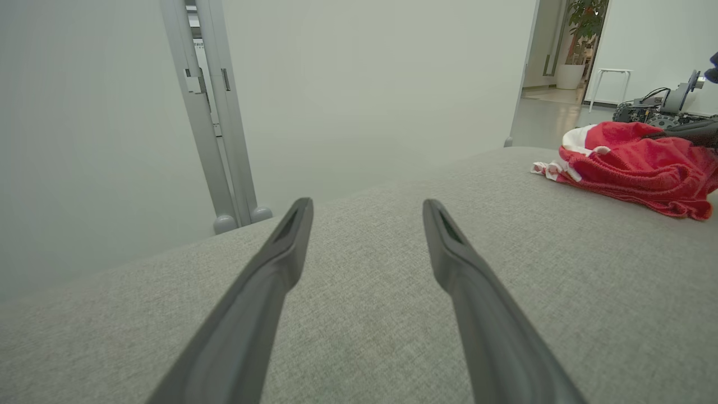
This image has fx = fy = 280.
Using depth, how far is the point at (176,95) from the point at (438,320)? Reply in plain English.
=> The segment joining the point at (176,95) and the point at (438,320) has a length of 0.475 m.
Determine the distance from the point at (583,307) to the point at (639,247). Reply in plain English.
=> From the point at (583,307) to the point at (639,247) it is 0.103 m.
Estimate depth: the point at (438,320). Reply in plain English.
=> Looking through the camera, the point at (438,320) is about 0.149 m away.
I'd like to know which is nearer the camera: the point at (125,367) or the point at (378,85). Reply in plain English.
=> Measured from the camera, the closer of the point at (125,367) and the point at (378,85) is the point at (125,367).
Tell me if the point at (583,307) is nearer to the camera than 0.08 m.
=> No.
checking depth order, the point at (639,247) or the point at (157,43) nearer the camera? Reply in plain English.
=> When the point at (639,247) and the point at (157,43) are compared by distance to the camera, the closer is the point at (639,247).
